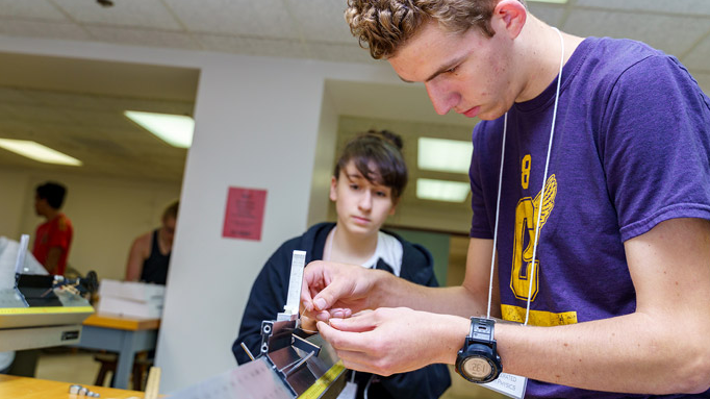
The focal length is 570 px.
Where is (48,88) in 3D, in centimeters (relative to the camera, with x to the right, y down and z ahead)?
(-250, -91, 465)

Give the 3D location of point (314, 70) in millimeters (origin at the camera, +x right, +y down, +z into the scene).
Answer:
(-267, -863, 3776)

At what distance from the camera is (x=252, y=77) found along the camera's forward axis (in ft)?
12.5

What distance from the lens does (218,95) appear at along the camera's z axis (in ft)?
12.5

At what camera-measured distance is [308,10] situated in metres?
3.09

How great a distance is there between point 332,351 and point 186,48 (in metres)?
3.03

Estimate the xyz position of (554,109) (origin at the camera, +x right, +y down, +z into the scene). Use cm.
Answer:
(35, -16, 98)

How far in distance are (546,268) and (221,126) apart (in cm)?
312

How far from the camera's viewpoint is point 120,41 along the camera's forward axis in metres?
3.79

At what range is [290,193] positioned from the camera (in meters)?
3.68

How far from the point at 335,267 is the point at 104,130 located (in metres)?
6.40

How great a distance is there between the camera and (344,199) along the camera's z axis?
197 centimetres

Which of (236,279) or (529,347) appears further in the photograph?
(236,279)

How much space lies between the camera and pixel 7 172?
10393mm

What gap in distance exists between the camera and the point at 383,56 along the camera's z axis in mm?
984

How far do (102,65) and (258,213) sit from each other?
61.4 inches

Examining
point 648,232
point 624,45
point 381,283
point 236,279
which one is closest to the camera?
point 648,232

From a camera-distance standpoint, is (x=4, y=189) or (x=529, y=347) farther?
(x=4, y=189)

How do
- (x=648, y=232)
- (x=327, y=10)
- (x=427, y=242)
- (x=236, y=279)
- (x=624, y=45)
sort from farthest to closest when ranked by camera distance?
(x=427, y=242)
(x=236, y=279)
(x=327, y=10)
(x=624, y=45)
(x=648, y=232)

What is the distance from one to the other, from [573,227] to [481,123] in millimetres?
475

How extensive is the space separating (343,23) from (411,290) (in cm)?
226

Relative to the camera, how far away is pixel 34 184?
1039 cm
